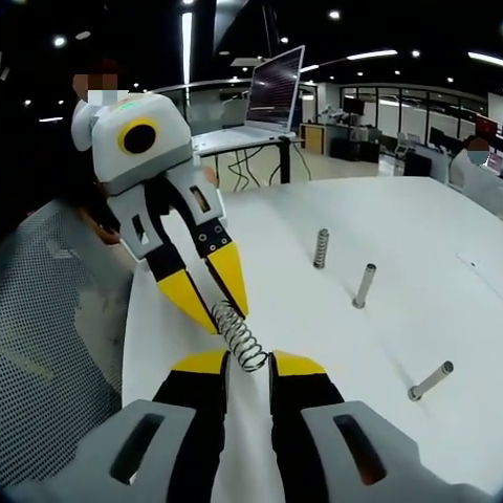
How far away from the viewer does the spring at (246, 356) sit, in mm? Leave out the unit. 123
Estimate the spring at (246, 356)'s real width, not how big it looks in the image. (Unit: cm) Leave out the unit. 1.8
